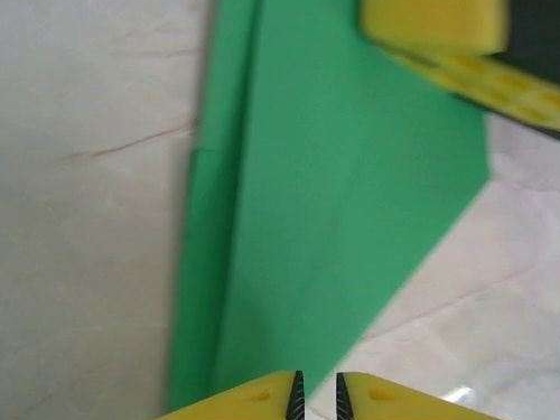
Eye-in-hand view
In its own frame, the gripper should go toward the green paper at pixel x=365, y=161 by 0.5 inches to the right and 1.4 inches up.
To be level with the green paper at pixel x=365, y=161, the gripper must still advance 2.0 inches.
